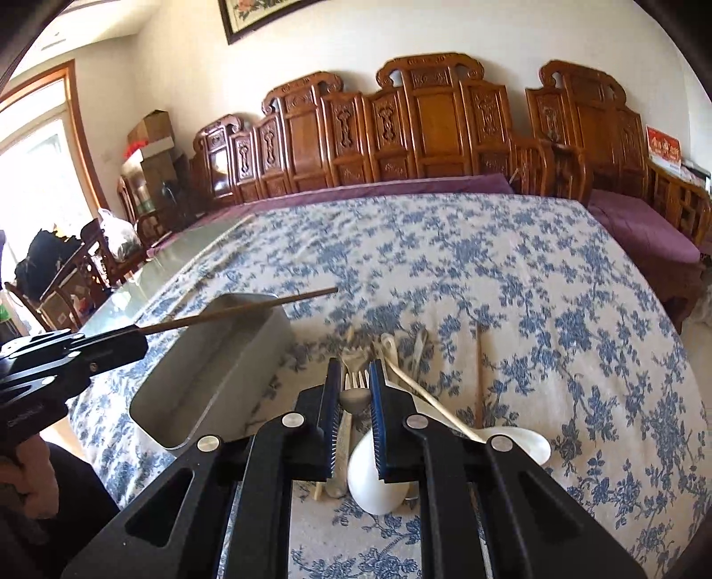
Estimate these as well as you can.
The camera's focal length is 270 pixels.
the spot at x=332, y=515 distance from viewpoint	16 cm
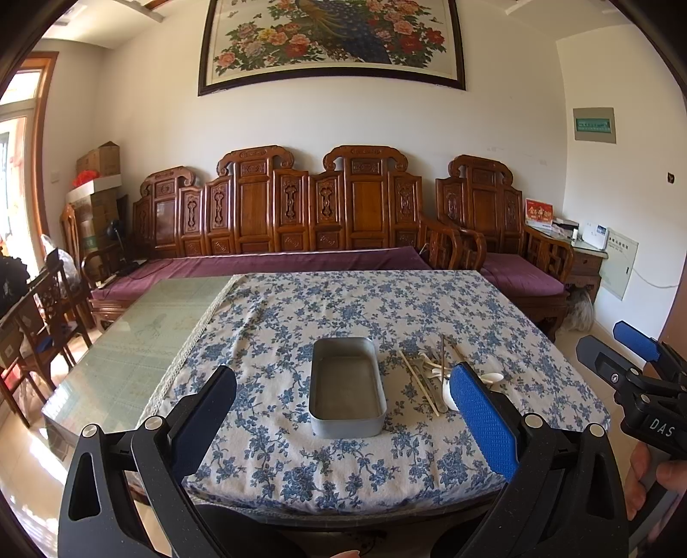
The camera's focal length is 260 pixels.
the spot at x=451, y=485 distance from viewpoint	29 cm
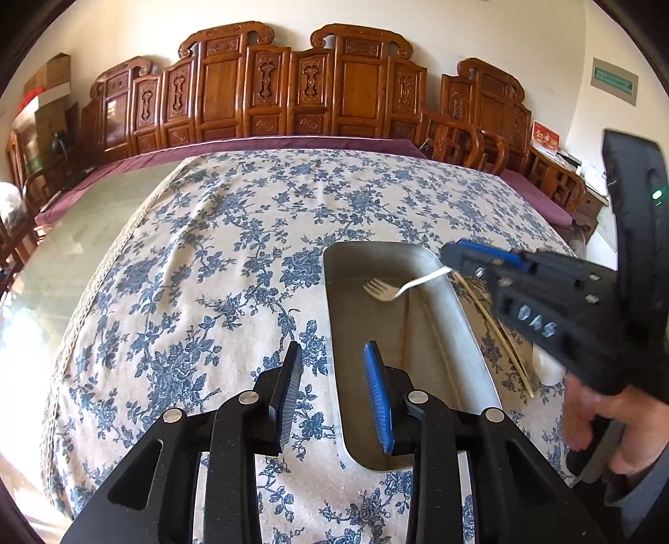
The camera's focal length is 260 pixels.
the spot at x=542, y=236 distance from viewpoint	45 cm
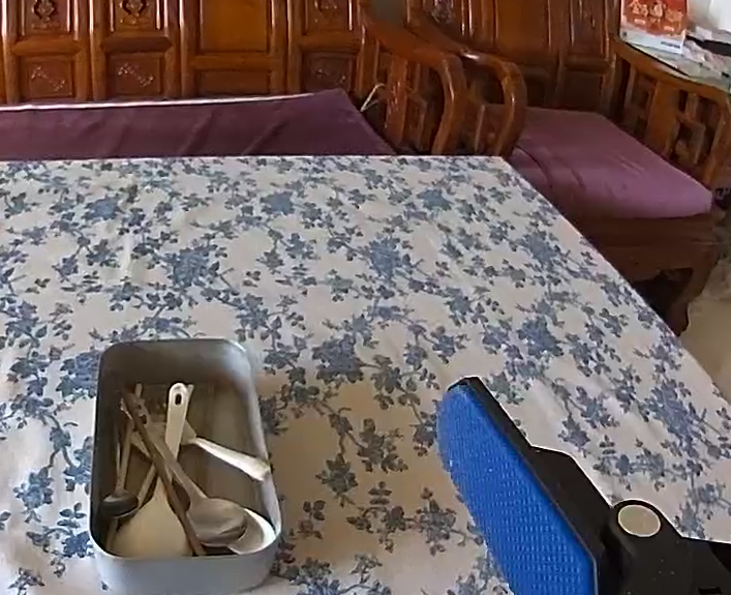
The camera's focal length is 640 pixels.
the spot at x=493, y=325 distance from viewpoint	69 cm
